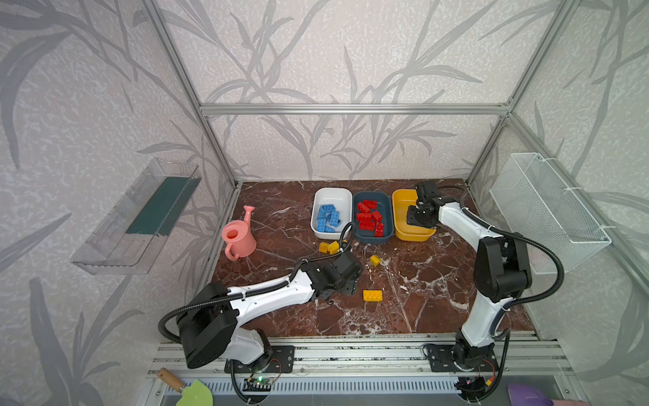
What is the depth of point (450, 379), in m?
0.720
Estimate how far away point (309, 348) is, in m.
0.781
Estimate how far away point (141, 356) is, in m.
0.711
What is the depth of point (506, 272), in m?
0.516
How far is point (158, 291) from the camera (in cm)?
77.7
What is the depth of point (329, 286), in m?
0.582
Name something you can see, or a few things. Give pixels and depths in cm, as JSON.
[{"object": "small red lego brick", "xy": [376, 216], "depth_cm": 106.1}, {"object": "teal rectangular container", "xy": [384, 201], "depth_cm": 109.1}, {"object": "green trowel wooden handle", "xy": [172, 380], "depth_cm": 70.2}, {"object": "pink watering can", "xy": [241, 243], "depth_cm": 89.1}]
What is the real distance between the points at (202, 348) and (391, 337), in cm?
60.3
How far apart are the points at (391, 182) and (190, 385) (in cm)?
106.1
